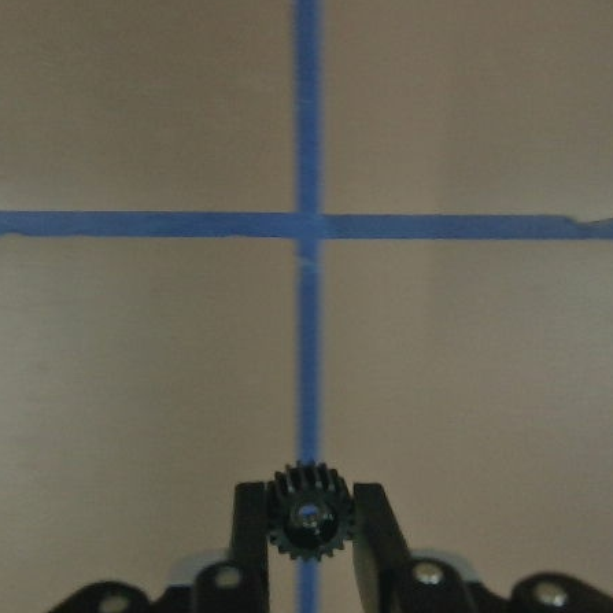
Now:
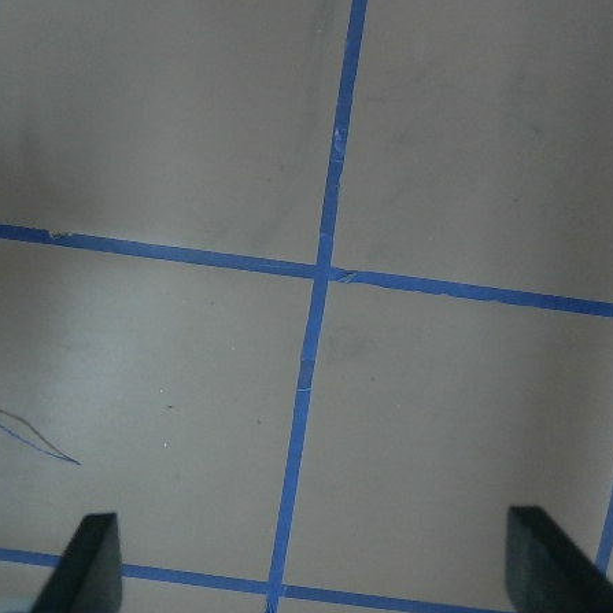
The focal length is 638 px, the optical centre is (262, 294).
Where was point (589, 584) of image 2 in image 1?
on the gripper
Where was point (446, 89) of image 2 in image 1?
out of view
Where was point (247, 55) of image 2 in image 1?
out of view
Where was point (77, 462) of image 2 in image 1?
out of view
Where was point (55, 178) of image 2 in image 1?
out of view
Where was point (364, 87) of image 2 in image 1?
out of view
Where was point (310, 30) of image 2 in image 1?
out of view
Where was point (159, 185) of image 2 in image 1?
out of view
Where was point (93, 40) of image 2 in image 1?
out of view
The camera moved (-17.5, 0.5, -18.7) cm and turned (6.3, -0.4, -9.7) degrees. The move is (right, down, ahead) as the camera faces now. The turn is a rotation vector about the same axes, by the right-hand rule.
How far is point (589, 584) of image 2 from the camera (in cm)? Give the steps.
Match in image 1: it moves with the camera, so can't triangulate
Depth by eye: about 11.1 cm
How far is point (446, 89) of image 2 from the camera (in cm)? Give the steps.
Match in image 1: out of view, so can't triangulate
Depth by eye: about 42.7 cm
